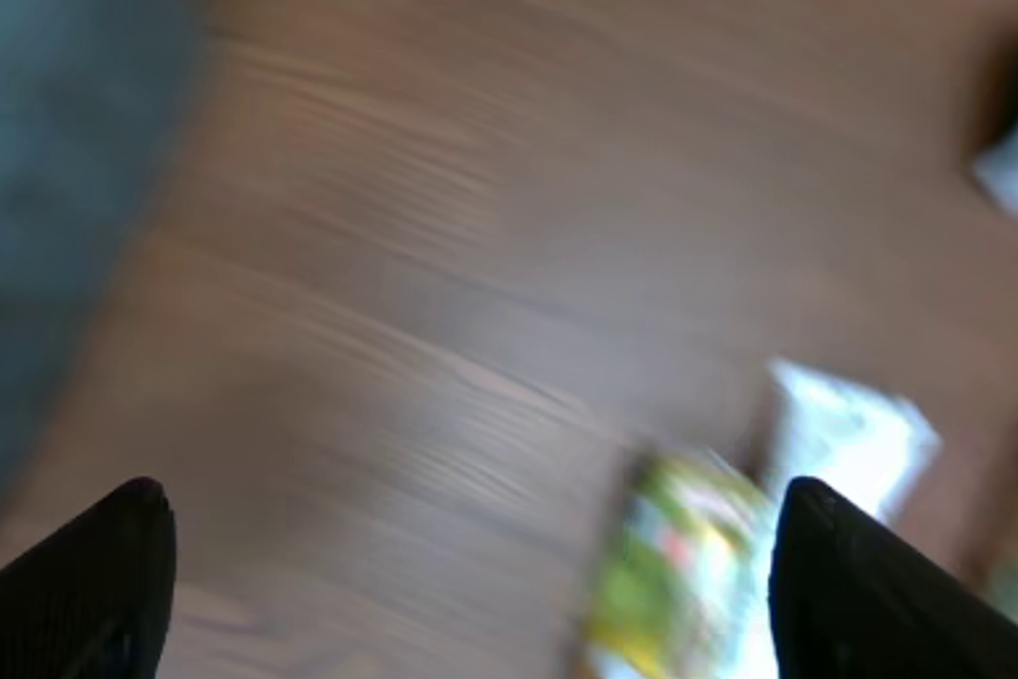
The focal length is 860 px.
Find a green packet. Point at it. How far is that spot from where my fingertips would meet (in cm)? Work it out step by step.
Where the fingertips would meet: pixel (450, 529), depth ≈ 9.5 cm
Green packet: pixel (674, 577), depth ≈ 42.6 cm
Ahead = object depth − fingertip depth = 42.6 − 9.5 = 33.1 cm
Right of the fingertips ≈ 10.9 cm
Down from the fingertips ≈ 14.2 cm
Straight-line distance = √(ahead² + right² + down²) = √(33.1² + 10.9² + 14.2²) = 37.6 cm
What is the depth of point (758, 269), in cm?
49.4
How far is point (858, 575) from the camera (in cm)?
7.3
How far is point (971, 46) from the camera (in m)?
0.53
